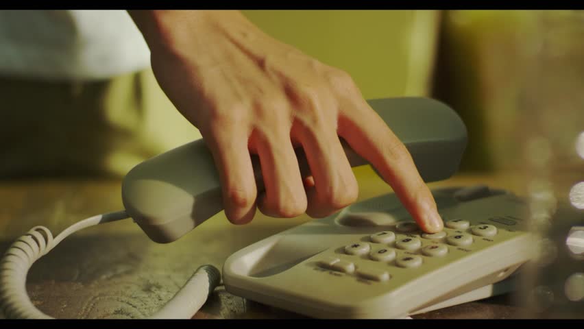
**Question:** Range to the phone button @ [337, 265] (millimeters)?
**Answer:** Looking through the camera, the phone button @ [337, 265] is about 498 millimeters away.

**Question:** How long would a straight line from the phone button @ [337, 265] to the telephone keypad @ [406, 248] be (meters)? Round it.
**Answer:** The segment joining the phone button @ [337, 265] and the telephone keypad @ [406, 248] has a length of 0.04 meters.

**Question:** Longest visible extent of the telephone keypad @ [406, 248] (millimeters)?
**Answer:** Measured along its longest side, the telephone keypad @ [406, 248] is about 93 millimeters.

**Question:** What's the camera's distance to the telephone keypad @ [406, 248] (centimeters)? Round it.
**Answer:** The telephone keypad @ [406, 248] has a depth from the camera of 51 centimeters.

